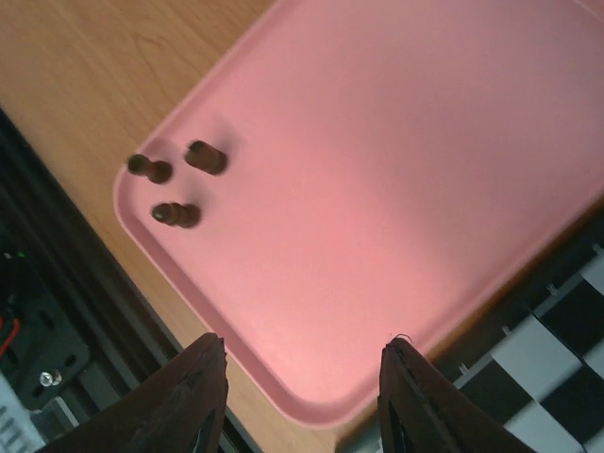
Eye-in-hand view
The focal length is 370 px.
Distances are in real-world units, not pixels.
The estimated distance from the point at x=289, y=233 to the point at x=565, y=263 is 15.9 centimeters.
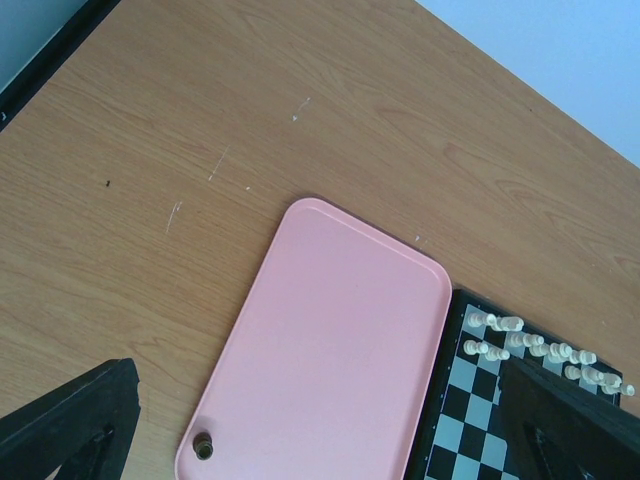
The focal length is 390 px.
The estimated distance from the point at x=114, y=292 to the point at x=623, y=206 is 74.4 centimeters.
